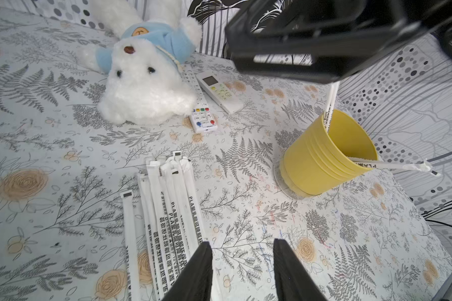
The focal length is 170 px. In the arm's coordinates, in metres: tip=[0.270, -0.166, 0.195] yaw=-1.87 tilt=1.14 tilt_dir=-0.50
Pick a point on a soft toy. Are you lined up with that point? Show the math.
Soft toy: at (148, 95)
Spot straight below the gripper: (189, 269)
Offset right in the picture ~ -0.108 m
Offset up in the picture ~ 0.200 m
Picture right, in the arm's axes = (cos(yaw), sin(yaw)) = (cos(-1.87), sin(-1.87)) = (-0.295, -0.956)
Picture up, in the arm's axes = (-sin(yaw), cos(yaw)) = (0.956, -0.295)
Move = offset right * picture right + offset up * picture up = -0.108 * (-0.295, -0.956) + 0.200 * (0.956, -0.295) = (0.223, 0.044) m
New position = tip + move = (0.270, -0.166) + (0.223, 0.044) = (0.493, -0.122) m
Length of the move = sqrt(0.223**2 + 0.044**2) = 0.227 m
Lined up (within 0.02 m)? 0.227 >= 0.02, so no
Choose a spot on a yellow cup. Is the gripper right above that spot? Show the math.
Yellow cup: at (316, 166)
Spot straight below the gripper: (189, 269)
Offset right in the picture ~ 0.165 m
Offset up in the picture ~ 0.129 m
Picture right, in the arm's axes = (cos(yaw), sin(yaw)) = (cos(-1.87), sin(-1.87)) = (-0.295, -0.956)
Picture up, in the arm's axes = (-sin(yaw), cos(yaw)) = (0.956, -0.295)
Move = offset right * picture right + offset up * picture up = 0.165 * (-0.295, -0.956) + 0.129 * (0.956, -0.295) = (0.075, -0.196) m
New position = tip + move = (0.270, -0.166) + (0.075, -0.196) = (0.345, -0.362) m
Length of the move = sqrt(0.075**2 + (-0.196)**2) = 0.210 m
Lined up (within 0.02 m)? 0.210 >= 0.02, so no
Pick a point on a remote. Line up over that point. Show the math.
Remote: at (215, 88)
Spot straight below the gripper: (189, 269)
Offset right in the picture ~ 0.000 m
Offset up in the picture ~ 0.347 m
Picture right, in the arm's axes = (cos(yaw), sin(yaw)) = (cos(-1.87), sin(-1.87)) = (-0.295, -0.956)
Picture up, in the arm's axes = (-sin(yaw), cos(yaw)) = (0.956, -0.295)
Move = offset right * picture right + offset up * picture up = 0.000 * (-0.295, -0.956) + 0.347 * (0.956, -0.295) = (0.332, -0.102) m
New position = tip + move = (0.270, -0.166) + (0.332, -0.102) = (0.602, -0.268) m
Length of the move = sqrt(0.332**2 + (-0.102)**2) = 0.347 m
Lined up before moving (within 0.02 m)? 0.347 >= 0.02, so no
